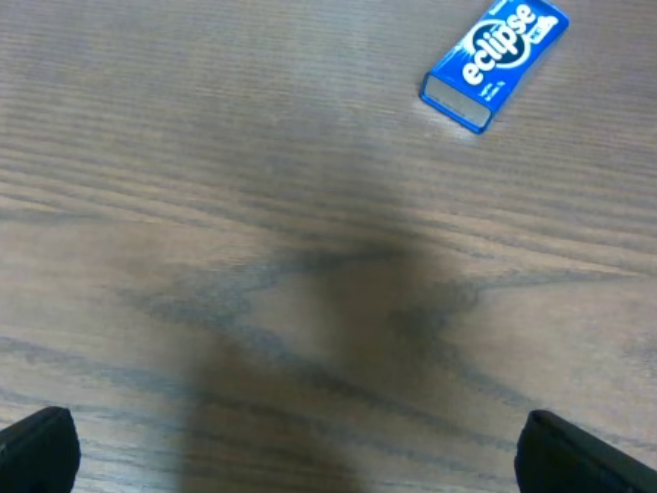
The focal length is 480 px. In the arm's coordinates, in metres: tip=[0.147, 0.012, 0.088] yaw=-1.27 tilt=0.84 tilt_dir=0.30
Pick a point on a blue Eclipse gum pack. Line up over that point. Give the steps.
Blue Eclipse gum pack: at (469, 86)
Spot straight below the gripper: (290, 446)
Gap right in the image ≈ 0.082 m
Gap up in the image ≈ 0.160 m
Image right, in the arm's axes = (cos(yaw), sin(yaw)) = (cos(-1.27), sin(-1.27)) = (0.296, -0.955)
Image up, in the arm's axes = (-sin(yaw), cos(yaw)) = (0.955, 0.296)
Move = gap right × image right + gap up × image up = 0.082 × (0.296, -0.955) + 0.160 × (0.955, 0.296) = (0.177, -0.031) m
Target = tip + move = (0.147, 0.012) + (0.177, -0.031) = (0.324, -0.019) m
Distance to move = √(0.177² + (-0.031)²) = 0.180 m
Lined up already (within 0.02 m)? 0.180 ≥ 0.02, so no
